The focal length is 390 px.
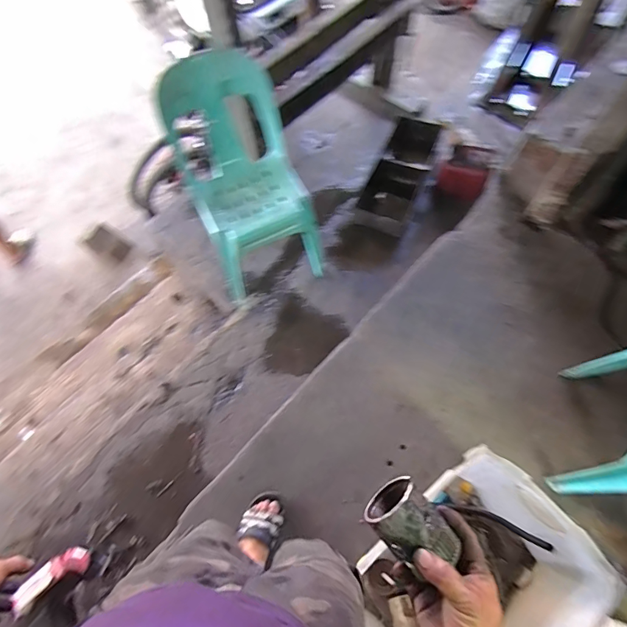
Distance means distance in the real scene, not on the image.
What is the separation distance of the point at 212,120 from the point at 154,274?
138.9cm

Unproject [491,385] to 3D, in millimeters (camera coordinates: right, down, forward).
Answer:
(604, 243, 1334)

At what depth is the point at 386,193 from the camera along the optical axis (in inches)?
80.02

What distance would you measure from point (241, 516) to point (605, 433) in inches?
45.36

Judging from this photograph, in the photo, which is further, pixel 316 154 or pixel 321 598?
pixel 316 154

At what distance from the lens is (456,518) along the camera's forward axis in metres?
0.440

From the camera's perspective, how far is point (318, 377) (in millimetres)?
1381

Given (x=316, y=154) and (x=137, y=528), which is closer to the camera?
(x=137, y=528)

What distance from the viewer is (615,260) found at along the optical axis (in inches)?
60.41

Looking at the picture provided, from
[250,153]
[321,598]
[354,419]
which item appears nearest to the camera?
[321,598]

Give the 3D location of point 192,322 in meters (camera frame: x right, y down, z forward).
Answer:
(-0.627, 0.046, 2.028)

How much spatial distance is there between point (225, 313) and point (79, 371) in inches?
35.88

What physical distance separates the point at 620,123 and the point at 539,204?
40.7 cm

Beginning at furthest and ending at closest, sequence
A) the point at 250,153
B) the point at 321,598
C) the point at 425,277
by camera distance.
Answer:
the point at 250,153 → the point at 425,277 → the point at 321,598

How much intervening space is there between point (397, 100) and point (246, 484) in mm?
2159

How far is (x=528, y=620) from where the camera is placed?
95.7cm

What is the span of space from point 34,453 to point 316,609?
1812 mm

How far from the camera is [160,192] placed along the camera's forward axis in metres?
2.446

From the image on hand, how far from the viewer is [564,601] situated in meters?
0.933

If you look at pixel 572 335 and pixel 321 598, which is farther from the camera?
pixel 572 335

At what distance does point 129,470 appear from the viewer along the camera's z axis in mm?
1539

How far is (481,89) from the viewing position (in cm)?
229.7

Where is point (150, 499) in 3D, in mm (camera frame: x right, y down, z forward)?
(-622, 708, 1497)
